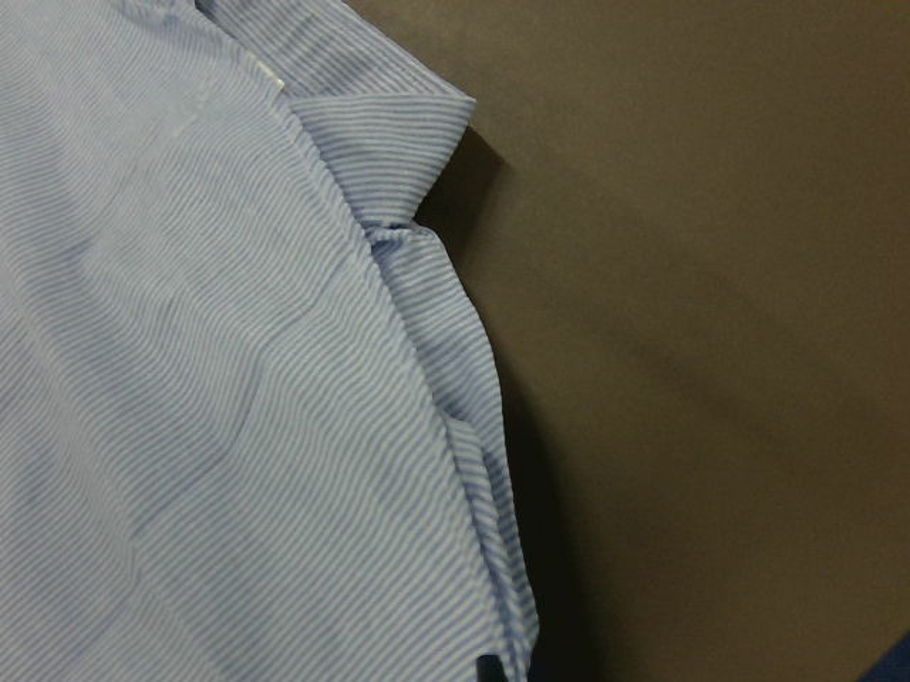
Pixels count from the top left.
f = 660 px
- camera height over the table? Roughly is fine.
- around 0.21 m
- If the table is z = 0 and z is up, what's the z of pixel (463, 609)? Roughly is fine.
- around 0.04 m
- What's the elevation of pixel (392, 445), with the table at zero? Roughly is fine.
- around 0.03 m
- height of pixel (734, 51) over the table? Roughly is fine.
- around 0.00 m
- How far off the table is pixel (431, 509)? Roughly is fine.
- around 0.03 m
